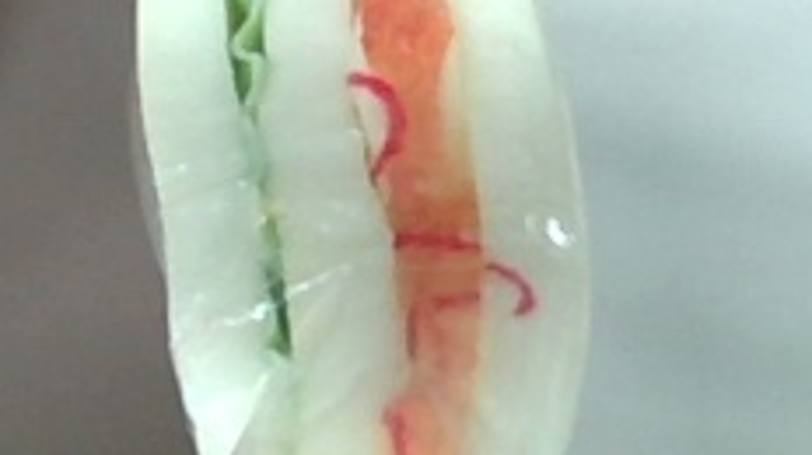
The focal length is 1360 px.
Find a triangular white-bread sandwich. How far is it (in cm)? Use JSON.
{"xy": [355, 120], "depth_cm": 15.5}
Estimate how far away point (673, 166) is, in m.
0.426
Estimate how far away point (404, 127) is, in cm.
15.4
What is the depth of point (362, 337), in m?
0.141
